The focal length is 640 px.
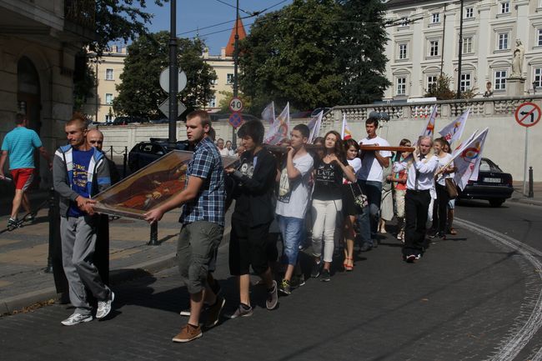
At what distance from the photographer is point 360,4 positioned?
2158 inches

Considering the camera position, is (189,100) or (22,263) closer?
(22,263)

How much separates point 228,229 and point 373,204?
3.13 m

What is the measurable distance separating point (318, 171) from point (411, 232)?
2.03 meters

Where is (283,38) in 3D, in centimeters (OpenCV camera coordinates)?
(107, -1260, 5678)

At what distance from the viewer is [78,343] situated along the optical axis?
17.4 feet

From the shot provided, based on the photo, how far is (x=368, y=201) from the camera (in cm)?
1052

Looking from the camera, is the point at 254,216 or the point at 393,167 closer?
the point at 254,216

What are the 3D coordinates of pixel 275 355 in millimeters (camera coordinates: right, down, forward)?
(36, 1374, 5012)

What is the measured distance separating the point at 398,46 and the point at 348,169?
239ft

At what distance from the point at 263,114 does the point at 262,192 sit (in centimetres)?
530

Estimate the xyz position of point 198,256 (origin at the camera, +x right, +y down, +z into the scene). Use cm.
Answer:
(-61, 63, 534)

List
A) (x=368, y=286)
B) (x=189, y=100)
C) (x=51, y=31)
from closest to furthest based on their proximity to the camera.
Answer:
(x=368, y=286) → (x=51, y=31) → (x=189, y=100)

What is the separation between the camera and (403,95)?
77.4 metres

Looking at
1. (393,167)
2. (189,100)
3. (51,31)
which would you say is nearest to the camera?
(393,167)

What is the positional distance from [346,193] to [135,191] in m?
3.93

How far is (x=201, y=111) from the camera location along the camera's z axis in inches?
221

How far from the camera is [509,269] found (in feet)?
28.8

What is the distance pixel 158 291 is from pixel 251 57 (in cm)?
6047

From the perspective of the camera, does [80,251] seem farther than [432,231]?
No

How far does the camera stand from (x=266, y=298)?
6.96 meters

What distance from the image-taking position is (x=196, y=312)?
17.7ft

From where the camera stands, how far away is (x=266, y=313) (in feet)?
21.0
